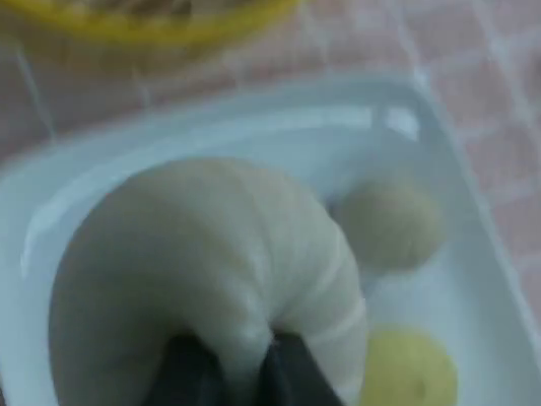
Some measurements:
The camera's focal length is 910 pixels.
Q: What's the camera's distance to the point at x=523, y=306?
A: 18.4 in from the camera.
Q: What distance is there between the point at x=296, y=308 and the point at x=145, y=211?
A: That's roughly 0.9 in.
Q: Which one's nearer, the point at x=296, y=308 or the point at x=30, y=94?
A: It looks like the point at x=296, y=308 is nearer.
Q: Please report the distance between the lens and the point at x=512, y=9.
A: It's 19.4 in away.
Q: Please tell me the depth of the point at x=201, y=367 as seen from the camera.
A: The point at x=201, y=367 sits about 4.1 in away.
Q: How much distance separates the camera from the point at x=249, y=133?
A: It's roughly 16.3 in from the lens.
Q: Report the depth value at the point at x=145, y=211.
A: The camera is 4.5 in from the point at x=145, y=211.
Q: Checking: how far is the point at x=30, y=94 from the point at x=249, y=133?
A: About 3.9 in, straight-line.
